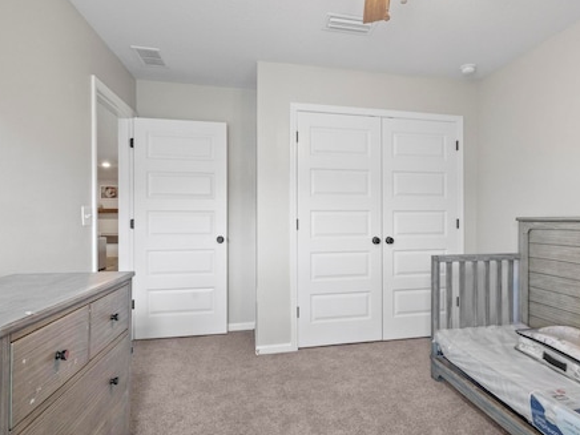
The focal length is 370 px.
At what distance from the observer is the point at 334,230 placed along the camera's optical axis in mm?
3209

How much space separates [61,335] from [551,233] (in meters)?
2.74

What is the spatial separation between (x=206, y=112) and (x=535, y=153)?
300 cm

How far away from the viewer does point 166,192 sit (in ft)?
11.8

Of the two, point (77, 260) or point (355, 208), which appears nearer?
point (77, 260)

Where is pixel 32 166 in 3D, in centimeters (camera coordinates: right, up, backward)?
(-122, 25, -197)

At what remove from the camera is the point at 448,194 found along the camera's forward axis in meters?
3.31

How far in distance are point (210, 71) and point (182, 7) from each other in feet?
3.31

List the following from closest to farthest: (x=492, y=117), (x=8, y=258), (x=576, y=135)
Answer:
(x=8, y=258), (x=576, y=135), (x=492, y=117)

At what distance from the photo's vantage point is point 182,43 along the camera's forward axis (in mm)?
2826

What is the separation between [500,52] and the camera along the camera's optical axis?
2.65 metres

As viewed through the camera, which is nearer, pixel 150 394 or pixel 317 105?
pixel 150 394

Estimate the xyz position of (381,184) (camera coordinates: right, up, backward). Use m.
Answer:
(0.84, 0.30, -3.22)

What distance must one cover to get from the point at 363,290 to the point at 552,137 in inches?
76.2

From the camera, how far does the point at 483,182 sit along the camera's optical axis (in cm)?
324

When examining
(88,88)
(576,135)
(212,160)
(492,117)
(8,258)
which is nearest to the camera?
(8,258)

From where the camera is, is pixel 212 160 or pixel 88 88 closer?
pixel 88 88

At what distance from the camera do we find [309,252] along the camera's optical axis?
319 cm

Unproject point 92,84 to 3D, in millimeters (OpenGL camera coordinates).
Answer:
(-1296, 897, -2654)

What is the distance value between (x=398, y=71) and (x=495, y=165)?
122 cm

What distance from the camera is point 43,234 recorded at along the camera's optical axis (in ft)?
6.78

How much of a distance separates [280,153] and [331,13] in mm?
1187

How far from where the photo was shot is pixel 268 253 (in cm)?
314
